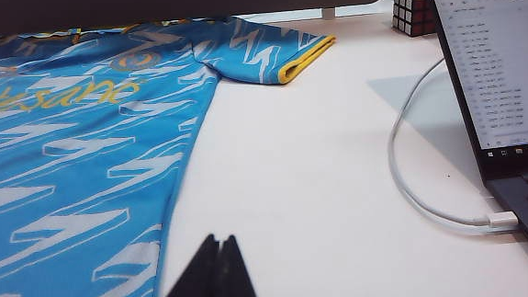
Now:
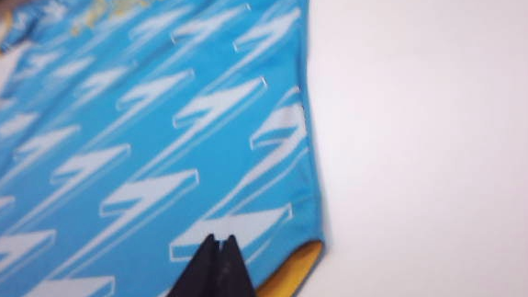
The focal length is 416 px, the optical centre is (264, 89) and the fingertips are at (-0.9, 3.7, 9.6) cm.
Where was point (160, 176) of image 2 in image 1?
out of view
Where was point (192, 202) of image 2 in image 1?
out of view
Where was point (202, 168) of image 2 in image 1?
[28, 294]
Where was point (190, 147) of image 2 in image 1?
[22, 268]
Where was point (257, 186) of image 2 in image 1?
out of view
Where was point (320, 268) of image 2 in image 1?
out of view
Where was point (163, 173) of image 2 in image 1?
out of view
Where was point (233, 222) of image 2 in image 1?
out of view
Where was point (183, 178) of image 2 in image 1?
out of view
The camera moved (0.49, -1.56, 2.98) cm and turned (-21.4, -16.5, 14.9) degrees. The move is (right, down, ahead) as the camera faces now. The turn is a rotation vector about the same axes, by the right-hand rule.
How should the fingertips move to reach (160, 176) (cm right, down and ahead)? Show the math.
Match in image 1: out of view, so can't triangulate
Estimated depth ≈ 33.1 cm
Right of the camera = (x - centre x) × depth / focal length = (160 - 264) × 33.1 / 416 = -8.3 cm
Down from the camera = (y - centre y) × depth / focal length = (176 - 89) × 33.1 / 416 = 6.9 cm
From the fingertips = (right, down, depth) - fingertips = (-8.3, 6.9, 33.1) - (-0.9, 3.7, 9.6) = (-7.4, 3.2, 23.5) cm
Between the fingers? no
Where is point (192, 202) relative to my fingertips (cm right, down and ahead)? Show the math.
Match in image 1: out of view, so can't triangulate
Estimated depth ≈ 29.8 cm
Right of the camera = (x - centre x) × depth / focal length = (192 - 264) × 29.8 / 416 = -5.2 cm
Down from the camera = (y - centre y) × depth / focal length = (202 - 89) × 29.8 / 416 = 8.1 cm
From the fingertips = (right, down, depth) - fingertips = (-5.2, 8.1, 29.8) - (-0.9, 3.7, 9.6) = (-4.3, 4.4, 20.2) cm
Between the fingers? no
